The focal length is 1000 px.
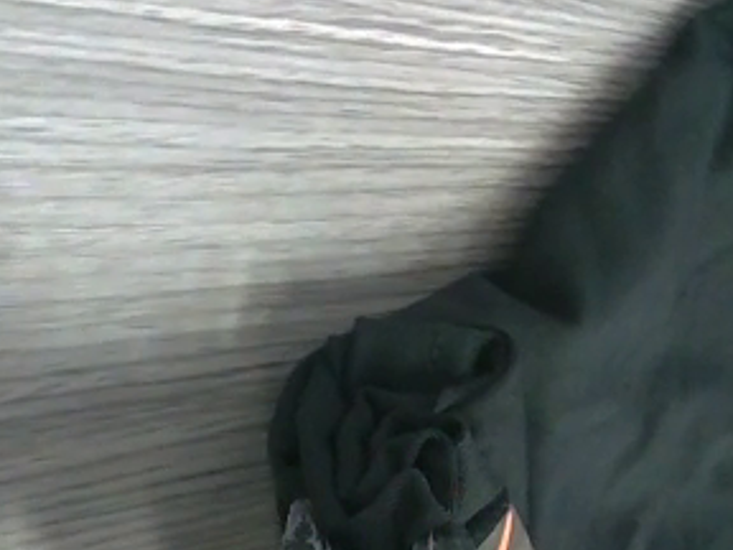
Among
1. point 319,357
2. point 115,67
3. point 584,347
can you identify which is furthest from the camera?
point 584,347

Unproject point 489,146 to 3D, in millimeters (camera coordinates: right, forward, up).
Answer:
(24, 196, 24)

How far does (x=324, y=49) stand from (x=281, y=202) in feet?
0.082

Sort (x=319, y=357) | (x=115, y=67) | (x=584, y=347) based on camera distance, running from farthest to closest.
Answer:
(x=584, y=347)
(x=319, y=357)
(x=115, y=67)

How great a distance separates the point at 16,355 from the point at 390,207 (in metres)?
0.071

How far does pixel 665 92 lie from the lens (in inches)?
8.54

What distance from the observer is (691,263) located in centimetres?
22.8

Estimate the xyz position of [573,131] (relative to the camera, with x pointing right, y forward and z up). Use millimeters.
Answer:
(43, 211, 29)

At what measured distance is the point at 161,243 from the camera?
15.3cm

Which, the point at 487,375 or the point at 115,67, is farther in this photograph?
the point at 487,375

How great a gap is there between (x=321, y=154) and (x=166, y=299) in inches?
1.42

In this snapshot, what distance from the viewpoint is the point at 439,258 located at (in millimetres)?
192

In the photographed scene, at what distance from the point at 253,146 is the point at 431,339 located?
4.2cm

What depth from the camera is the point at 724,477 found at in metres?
0.255

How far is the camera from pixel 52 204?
0.141 meters

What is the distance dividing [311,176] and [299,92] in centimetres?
1.4

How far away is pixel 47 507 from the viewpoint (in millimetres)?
148

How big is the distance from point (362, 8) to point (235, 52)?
0.026 m

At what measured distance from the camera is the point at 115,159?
14.6 cm

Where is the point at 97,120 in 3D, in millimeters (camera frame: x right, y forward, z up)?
(-37, 143, 21)

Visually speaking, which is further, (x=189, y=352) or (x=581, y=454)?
(x=581, y=454)

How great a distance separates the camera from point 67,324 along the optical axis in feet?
0.477

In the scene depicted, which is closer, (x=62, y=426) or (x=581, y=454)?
(x=62, y=426)
